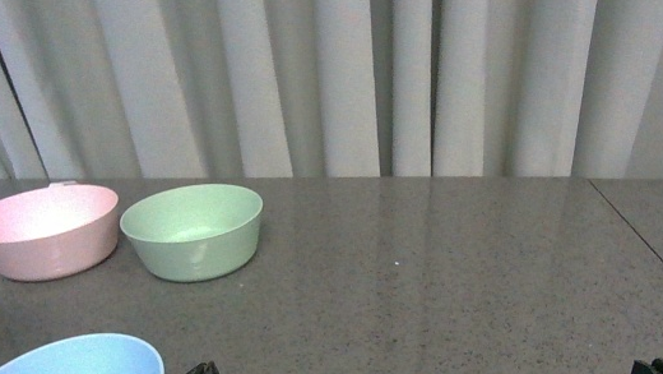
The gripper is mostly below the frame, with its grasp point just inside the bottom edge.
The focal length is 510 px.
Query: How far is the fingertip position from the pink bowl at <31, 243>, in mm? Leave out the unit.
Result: 407
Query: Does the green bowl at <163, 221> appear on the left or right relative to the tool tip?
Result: left
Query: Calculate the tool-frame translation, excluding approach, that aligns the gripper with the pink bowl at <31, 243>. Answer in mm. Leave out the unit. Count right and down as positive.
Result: (-277, 119)
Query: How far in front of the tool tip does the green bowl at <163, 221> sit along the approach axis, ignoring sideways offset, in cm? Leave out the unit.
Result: 35
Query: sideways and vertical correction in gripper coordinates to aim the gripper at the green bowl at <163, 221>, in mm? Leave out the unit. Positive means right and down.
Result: (-201, 136)
